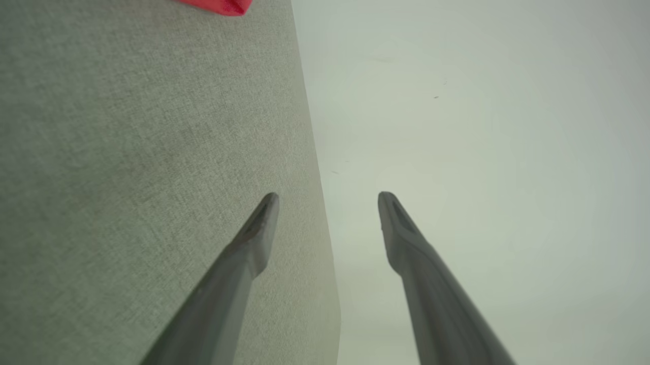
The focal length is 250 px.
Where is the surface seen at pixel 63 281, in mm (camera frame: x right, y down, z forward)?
(-107, 36, 94)

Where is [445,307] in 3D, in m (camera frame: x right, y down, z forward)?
(0.031, 0.030, 0.063)

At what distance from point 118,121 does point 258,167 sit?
4.82 inches

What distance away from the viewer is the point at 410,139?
606mm

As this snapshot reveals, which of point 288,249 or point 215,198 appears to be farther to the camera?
point 288,249

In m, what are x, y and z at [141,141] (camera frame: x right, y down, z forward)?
(-0.093, -0.027, 0.121)

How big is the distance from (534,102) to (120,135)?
70.0 cm

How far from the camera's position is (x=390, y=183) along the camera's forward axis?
671mm

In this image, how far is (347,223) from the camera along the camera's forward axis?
76.6 centimetres

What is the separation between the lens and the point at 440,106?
557 millimetres

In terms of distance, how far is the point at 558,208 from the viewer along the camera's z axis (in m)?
0.597

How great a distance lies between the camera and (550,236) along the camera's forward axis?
0.636m

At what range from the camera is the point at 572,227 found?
1.976 ft

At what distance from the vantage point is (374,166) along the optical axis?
661mm

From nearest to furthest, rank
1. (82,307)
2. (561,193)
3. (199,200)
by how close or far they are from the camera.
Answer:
(82,307)
(199,200)
(561,193)

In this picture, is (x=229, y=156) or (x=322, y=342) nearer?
(x=229, y=156)

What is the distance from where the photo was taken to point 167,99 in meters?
0.134

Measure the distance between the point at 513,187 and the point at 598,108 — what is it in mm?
229

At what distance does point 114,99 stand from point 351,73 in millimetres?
531

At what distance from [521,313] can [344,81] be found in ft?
2.947

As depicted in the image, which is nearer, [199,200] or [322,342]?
[199,200]

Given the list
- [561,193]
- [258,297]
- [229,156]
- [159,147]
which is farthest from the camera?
[561,193]

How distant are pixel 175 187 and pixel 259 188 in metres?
0.091
